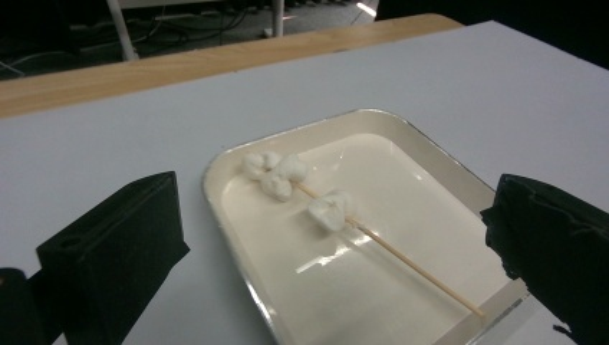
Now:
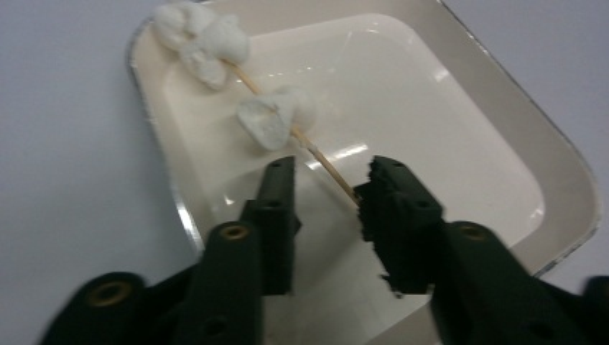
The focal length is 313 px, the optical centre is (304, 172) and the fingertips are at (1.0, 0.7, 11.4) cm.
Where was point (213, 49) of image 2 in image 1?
[286, 174]
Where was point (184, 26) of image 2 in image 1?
[263, 164]
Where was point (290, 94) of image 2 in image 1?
[339, 194]
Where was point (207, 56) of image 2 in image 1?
[282, 179]
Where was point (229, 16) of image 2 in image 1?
[291, 155]
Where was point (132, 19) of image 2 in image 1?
[202, 159]
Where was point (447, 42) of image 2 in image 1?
[418, 148]
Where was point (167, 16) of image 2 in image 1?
[253, 159]
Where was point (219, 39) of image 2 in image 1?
[289, 168]
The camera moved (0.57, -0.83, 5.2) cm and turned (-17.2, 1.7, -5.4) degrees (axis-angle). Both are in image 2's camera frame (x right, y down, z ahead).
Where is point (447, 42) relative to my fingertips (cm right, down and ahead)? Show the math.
Same point in image 1: (418, 148)
Lens distortion: small
Without the rotation = (418, 148) rotated by (17.2, -1.7, 5.4) degrees = (421, 61)
Disparity in x = 421 - 447 = -26 px
Pixels from centre = 421 - 304 = 117 px
Depth = (focal length * move right - pixels from centre * move ahead) / disparity = (313 * 0.57 - 117 * 5.2) / (-26) = (178.41 - 608.4) / (-26) = -429.99 / (-26) = 16.5 cm
Right of the camera = (x - centre x) * depth / focal length = (447 - 304) * 16.5 / 313 = 7.5 cm
Down from the camera = (y - centre y) * depth / focal length = (42 - 172) * 16.5 / 313 = -6.9 cm
Offset = (right, down, depth) - fingertips = (7.5, -6.9, 16.5) - (1.0, 0.7, 11.4) = (6.5, -7.6, 5.1) cm
Between the fingers? no
